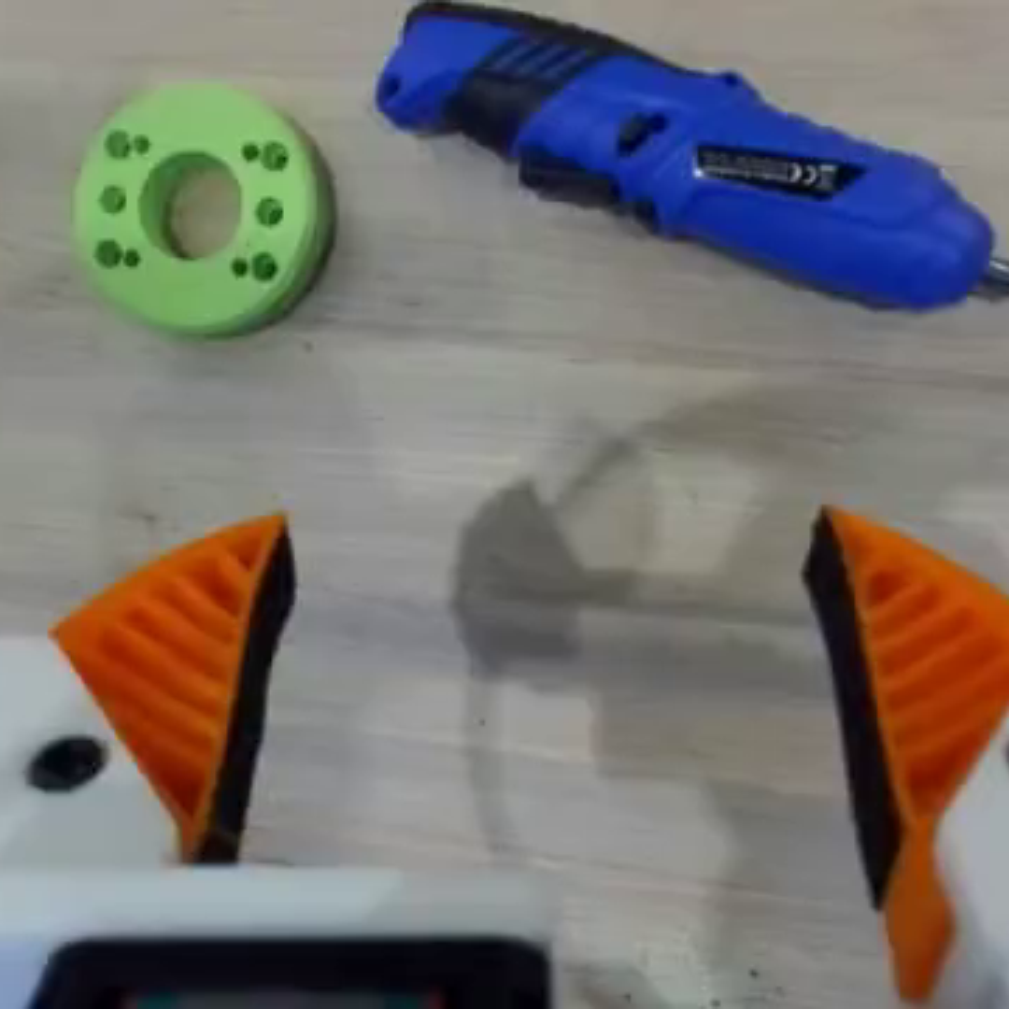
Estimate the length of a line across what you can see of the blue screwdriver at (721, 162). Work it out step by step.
Actual span ≈ 5.1 cm
Opposite edges: (695, 239), (748, 85)
Span in the image = √((748 - 695)² + (239 - 85)²) = 163 px
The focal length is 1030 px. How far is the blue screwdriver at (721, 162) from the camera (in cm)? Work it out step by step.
Depth = focal length × actual span / span in the image = 1030 × 5.1 / 163 = 32.2 cm
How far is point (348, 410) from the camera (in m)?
0.38
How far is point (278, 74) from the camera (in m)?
0.38
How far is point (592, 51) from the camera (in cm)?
32.8
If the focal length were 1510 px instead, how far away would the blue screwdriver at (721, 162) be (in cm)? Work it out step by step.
Depth = focal length × actual span / span in the image = 1510 × 5.1 / 163 = 47.2 cm
